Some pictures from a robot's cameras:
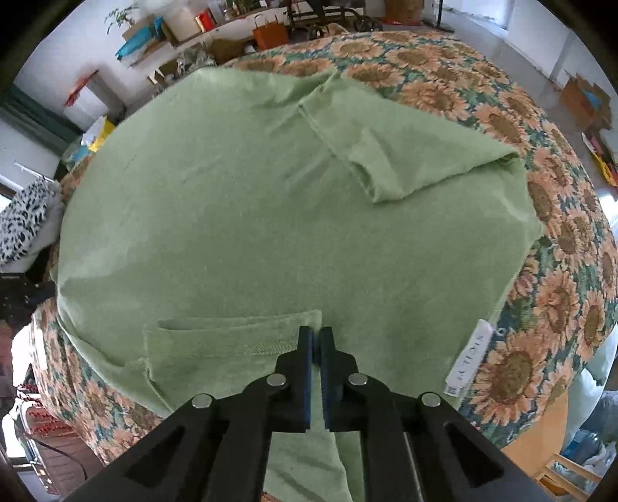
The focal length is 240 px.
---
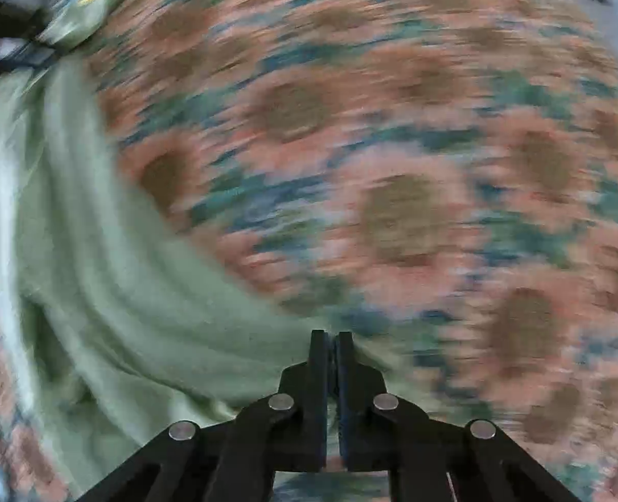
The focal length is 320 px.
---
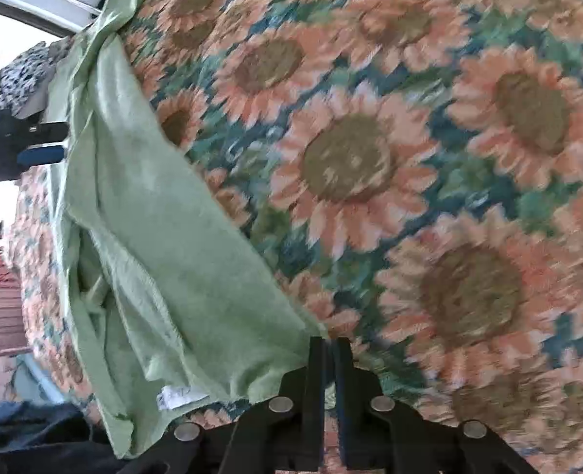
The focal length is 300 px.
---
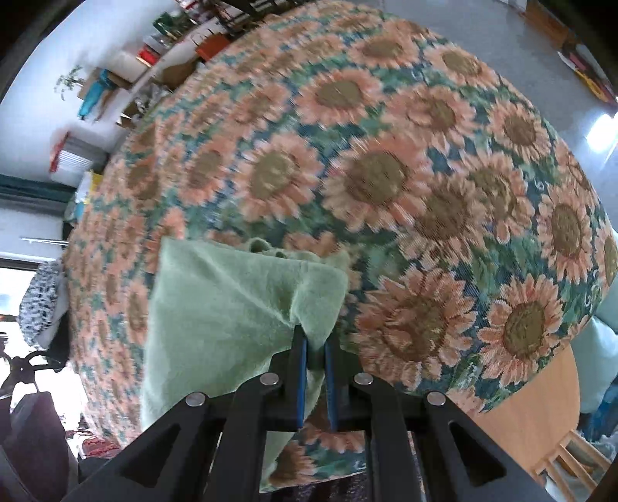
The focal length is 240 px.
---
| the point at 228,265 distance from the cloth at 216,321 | 1.5 inches. |
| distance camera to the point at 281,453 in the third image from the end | 2.6 inches. |
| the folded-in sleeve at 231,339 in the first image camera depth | 5.6 inches. |
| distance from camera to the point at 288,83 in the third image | 6.8 inches. |
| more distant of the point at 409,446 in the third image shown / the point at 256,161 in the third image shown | The point at 256,161 in the third image shown. |
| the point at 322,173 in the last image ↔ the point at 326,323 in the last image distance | 4.3 inches. |
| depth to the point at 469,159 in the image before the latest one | 4.9 inches. |
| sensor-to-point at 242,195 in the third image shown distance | 7.0 inches. |
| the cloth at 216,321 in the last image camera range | 5.7 inches. |
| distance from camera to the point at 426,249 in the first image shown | 5.8 inches. |
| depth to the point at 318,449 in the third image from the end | 2.6 inches. |
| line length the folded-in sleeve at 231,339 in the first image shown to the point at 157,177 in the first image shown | 7.4 inches. |
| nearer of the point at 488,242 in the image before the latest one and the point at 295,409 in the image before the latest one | The point at 295,409 in the image before the latest one. |
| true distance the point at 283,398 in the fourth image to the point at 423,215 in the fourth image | 5.2 inches. |
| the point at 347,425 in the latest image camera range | 2.5 inches. |
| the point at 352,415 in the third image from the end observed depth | 3.0 inches. |
